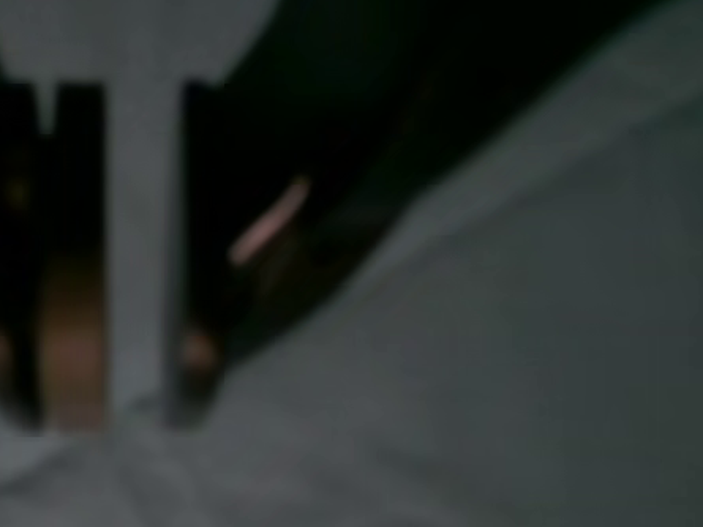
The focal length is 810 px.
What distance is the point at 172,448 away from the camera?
6.82 inches

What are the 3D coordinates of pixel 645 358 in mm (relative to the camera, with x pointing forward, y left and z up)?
(200, -59, -21)

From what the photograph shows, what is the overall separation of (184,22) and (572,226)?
93mm

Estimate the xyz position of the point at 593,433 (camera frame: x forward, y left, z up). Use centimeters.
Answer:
(19.8, -5.0, -3.7)

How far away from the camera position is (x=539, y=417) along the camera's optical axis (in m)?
0.20

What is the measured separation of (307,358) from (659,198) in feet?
0.26

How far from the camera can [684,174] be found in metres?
0.20

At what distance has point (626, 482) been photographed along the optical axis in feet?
0.66

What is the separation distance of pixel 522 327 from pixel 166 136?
0.285 feet

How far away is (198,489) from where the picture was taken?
17.5 centimetres

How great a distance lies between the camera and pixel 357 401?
0.18 metres

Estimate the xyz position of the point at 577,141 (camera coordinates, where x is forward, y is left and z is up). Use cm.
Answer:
(19.4, -4.5, 2.5)

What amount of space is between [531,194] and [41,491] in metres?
0.12

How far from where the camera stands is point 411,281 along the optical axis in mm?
186

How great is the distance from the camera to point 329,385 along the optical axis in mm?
182

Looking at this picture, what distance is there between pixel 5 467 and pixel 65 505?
0.63 inches

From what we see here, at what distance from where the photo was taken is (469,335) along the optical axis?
0.19 meters
